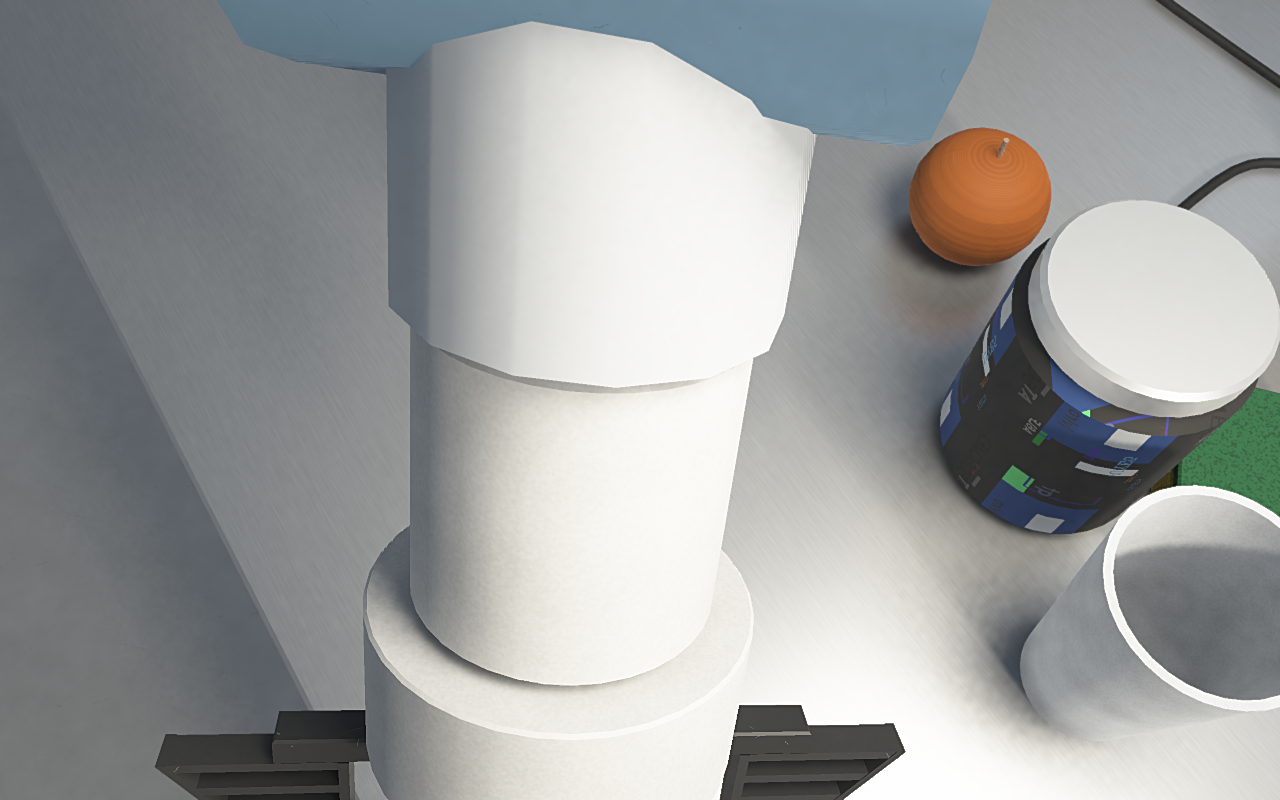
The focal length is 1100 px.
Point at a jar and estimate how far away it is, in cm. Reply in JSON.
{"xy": [1107, 364], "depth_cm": 35.1}
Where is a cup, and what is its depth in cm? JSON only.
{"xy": [1176, 609], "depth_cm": 39.4}
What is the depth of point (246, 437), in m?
0.46
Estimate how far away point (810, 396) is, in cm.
47.6
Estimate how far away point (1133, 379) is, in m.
0.35
